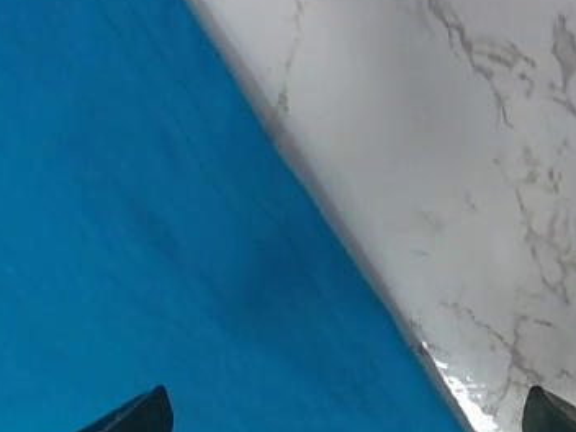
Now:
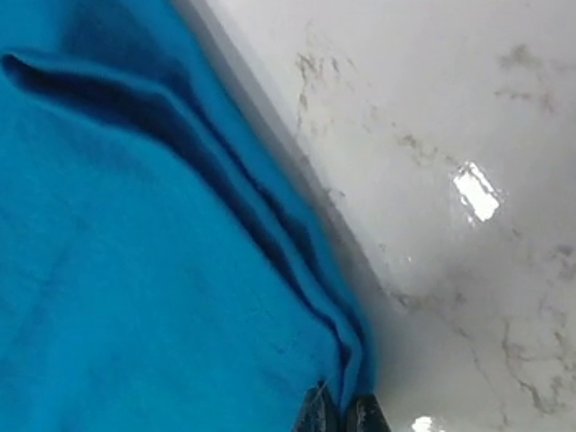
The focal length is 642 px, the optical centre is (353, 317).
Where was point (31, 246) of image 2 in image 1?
out of view
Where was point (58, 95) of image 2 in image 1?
out of view
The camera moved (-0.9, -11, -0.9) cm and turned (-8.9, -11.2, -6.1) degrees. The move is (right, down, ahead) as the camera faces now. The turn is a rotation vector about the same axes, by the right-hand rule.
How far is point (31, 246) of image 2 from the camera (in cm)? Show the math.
Match in image 1: out of view, so can't triangulate
Depth by eye ≈ 17.2 cm
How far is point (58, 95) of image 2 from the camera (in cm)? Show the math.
Match in image 1: out of view, so can't triangulate
Depth by eye ≈ 14.0 cm
